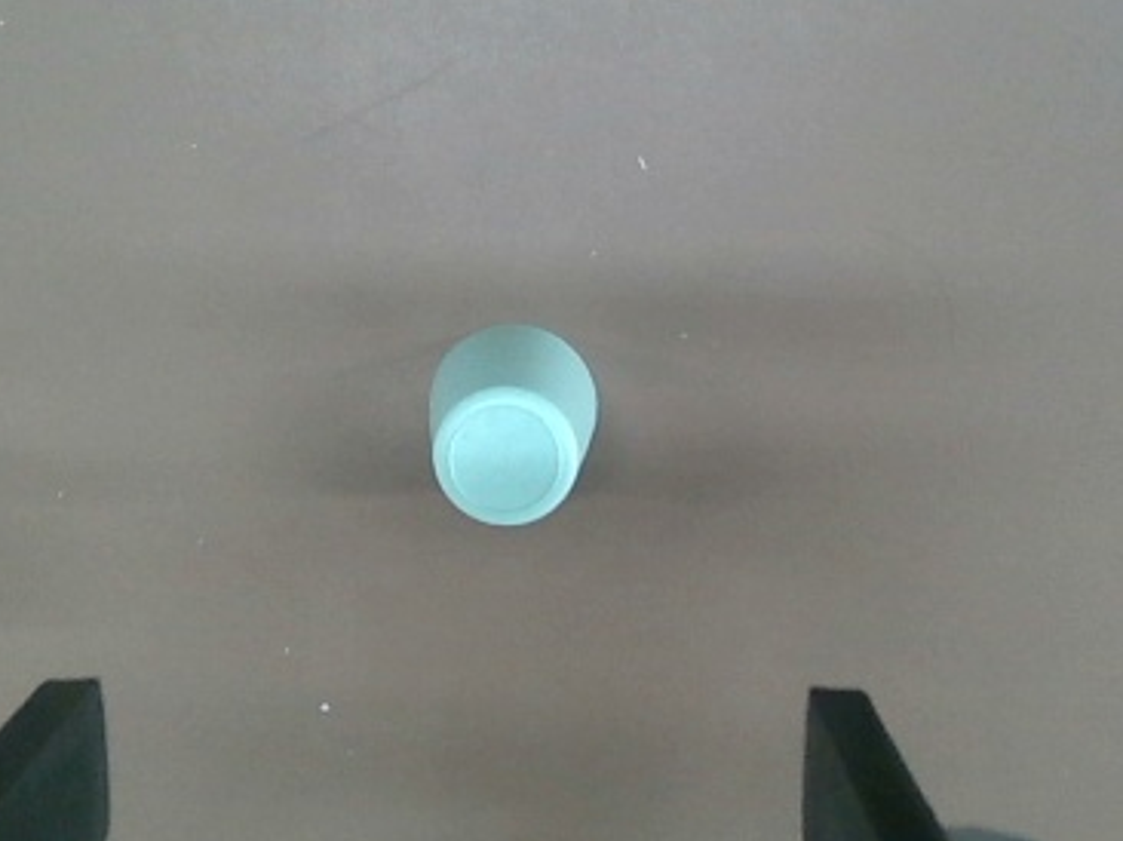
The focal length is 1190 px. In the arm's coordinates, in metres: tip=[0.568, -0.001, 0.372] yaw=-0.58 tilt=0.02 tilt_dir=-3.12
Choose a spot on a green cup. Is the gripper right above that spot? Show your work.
Green cup: pixel (507, 425)
Where the gripper would land: (528, 310)
Gap right in the picture ≈ -0.007 m
Gap up in the picture ≈ -0.031 m
Picture right, in the arm's axes = (cos(yaw), sin(yaw)) = (cos(-0.58), sin(-0.58)) = (0.836, -0.548)
Picture up, in the arm's axes = (-sin(yaw), cos(yaw)) = (0.548, 0.836)
Move = gap right · picture right + gap up · picture up = -0.007 · (0.836, -0.548) + (-0.031) · (0.548, 0.836) = (-0.023, -0.022) m
Target = tip + move = (0.568, -0.001) + (-0.023, -0.022) = (0.545, -0.023) m
Length of the move = √((-0.023)² + (-0.022)²) = 0.032 m
Lined up (within 0.02 m)? 0.032 ≥ 0.02, so no
